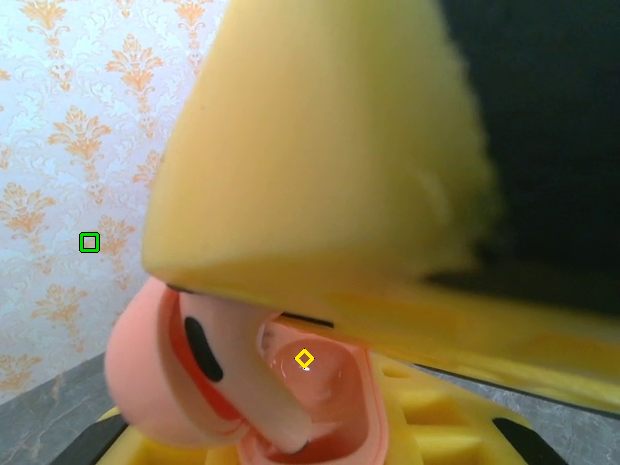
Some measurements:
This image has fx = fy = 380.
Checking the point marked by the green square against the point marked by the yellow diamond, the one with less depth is the point marked by the yellow diamond.
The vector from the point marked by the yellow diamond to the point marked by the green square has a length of 0.452 m.
